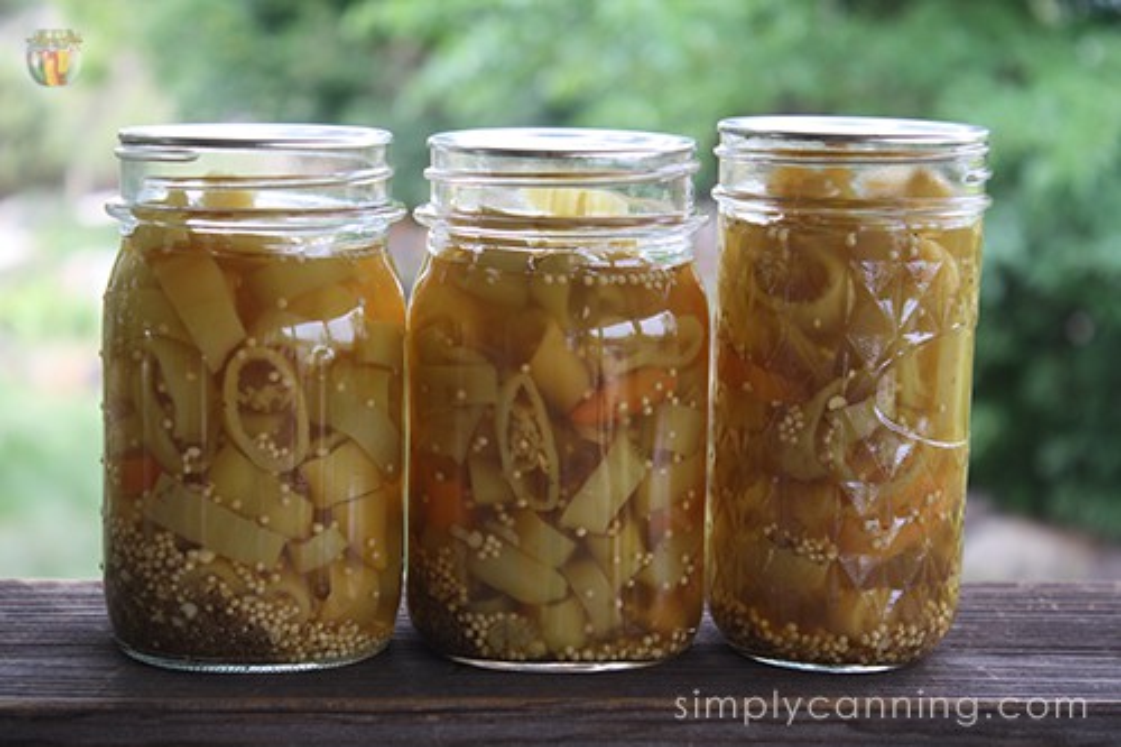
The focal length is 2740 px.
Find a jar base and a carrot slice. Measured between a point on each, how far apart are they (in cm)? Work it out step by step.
Jar base: at (241, 665), depth ≈ 85.9 cm
Carrot slice: at (624, 395), depth ≈ 85.2 cm
Offset in the image plane ≈ 14.7 cm
Depth offset = 85.9 − 85.2 = 0.7 cm
Distance = √(offset in the image plane² + depth offset²) = √(14.7² + 0.7²) = 14.7 cm
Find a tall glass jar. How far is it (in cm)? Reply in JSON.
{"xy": [841, 386], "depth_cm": 85.7}
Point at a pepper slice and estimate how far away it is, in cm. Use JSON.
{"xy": [527, 445], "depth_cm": 84.8}
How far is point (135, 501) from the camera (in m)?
0.859
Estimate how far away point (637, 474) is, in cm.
86.0
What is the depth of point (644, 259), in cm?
86.4
